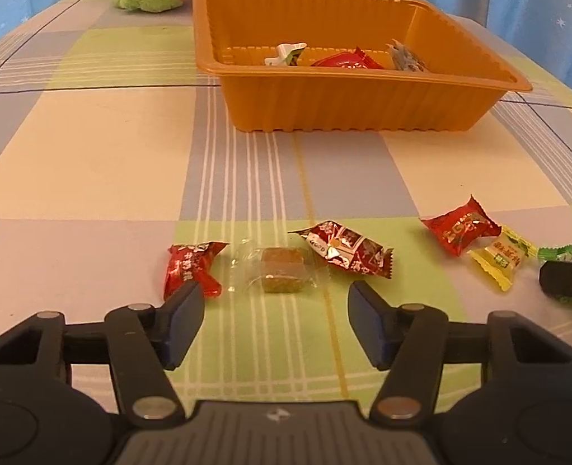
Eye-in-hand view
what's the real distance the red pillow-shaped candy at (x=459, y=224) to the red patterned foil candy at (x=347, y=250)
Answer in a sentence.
The Euclidean distance from the red pillow-shaped candy at (x=459, y=224) to the red patterned foil candy at (x=347, y=250) measures 7.6 cm.
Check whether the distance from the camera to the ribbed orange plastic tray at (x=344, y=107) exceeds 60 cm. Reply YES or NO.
NO.
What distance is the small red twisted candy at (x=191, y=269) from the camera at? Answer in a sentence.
From where the picture was taken, the small red twisted candy at (x=191, y=269) is about 18.6 cm away.
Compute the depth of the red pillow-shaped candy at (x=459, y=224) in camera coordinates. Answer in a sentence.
The red pillow-shaped candy at (x=459, y=224) sits 22.9 cm from the camera.
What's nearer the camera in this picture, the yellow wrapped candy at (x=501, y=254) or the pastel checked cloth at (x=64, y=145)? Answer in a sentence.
Comparing how far the yellow wrapped candy at (x=501, y=254) and the pastel checked cloth at (x=64, y=145) are from the camera, the nearer is the yellow wrapped candy.
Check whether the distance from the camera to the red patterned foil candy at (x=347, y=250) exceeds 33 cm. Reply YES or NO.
NO.
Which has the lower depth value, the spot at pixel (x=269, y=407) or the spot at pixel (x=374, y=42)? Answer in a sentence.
Weighing the spot at pixel (x=269, y=407) against the spot at pixel (x=374, y=42) for camera distance, the nearer is the spot at pixel (x=269, y=407).
